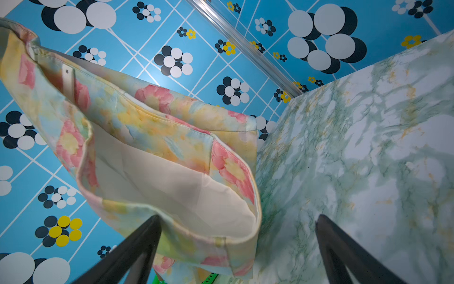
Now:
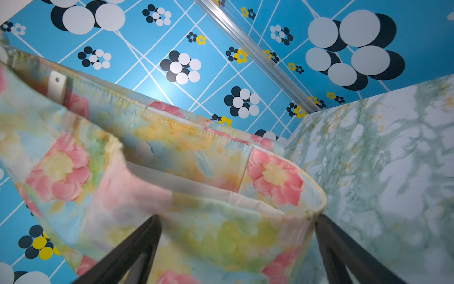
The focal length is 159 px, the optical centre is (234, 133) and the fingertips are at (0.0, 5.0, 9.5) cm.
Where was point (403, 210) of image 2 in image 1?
[358, 155]
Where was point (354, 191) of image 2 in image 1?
[327, 150]
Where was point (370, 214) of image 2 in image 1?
[337, 163]
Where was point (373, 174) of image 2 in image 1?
[340, 135]
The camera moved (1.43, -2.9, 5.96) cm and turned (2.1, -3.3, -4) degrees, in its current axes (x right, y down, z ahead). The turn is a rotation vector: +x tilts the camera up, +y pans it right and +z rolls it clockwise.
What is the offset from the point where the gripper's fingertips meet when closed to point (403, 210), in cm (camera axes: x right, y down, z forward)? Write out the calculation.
In image 1: (358, 155)
Lens distortion: small
With the camera's turn undone = (358, 155) rotated by (-2.1, 3.3, 4) degrees = (372, 172)
Parallax in y = 172 − 210 = -38 px
Pixels from centre = 172 − 133 = 39 px
Depth = (focal length × move down − pixels from centre × move ahead) / parallax = (159 × (-2.9) − 39 × 5.96) / (-38) = (-461.1 − 232.44) / (-38) = -693.54 / (-38) = 18.3 cm
Right of the camera ≈ 19.4 cm
Down from the camera ≈ 8.4 cm
Offset = (right, down, depth) − fingertips = (19.4, 8.4, 18.3) − (0.0, 5.0, 9.5) = (19.4, 3.4, 8.8) cm
Between the fingers? no
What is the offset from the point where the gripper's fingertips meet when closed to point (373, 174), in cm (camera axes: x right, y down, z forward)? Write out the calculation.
In image 1: (340, 135)
Lens distortion: small, but non-square pixels can throw off triangulation
Depth ≈ 25.1 cm
Right of the camera ≈ 21.8 cm
Down from the camera ≈ 6.1 cm
Offset = (right, down, depth) − fingertips = (21.8, 6.1, 25.1) − (0.0, 5.0, 9.5) = (21.8, 1.1, 15.6) cm
Between the fingers? no
